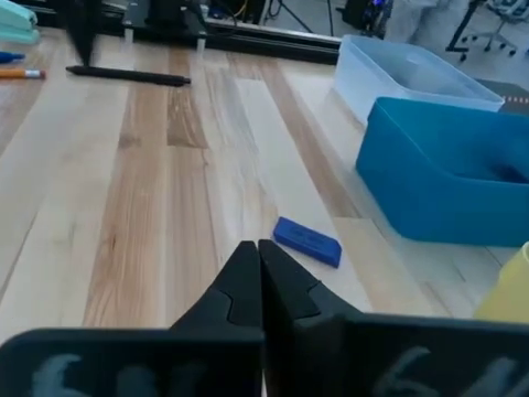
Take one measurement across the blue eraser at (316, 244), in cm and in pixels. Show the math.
Real size ~ 5.1 cm
Opposite edges: (274, 226), (341, 256)
Apparent size = sqrt((341 - 274)**2 + (256 - 226)**2) = 73 px
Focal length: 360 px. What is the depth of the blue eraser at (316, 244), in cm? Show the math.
Distance from the camera = focal length * real size / apparent size = 360 * 5.1 / 73 = 25.2 cm
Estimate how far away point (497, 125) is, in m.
0.36
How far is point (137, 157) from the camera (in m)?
0.31
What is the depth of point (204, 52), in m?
0.55
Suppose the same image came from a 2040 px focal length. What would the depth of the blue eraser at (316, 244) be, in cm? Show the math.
Distance from the camera = focal length * real size / apparent size = 2040 * 5.1 / 73 = 142.5 cm
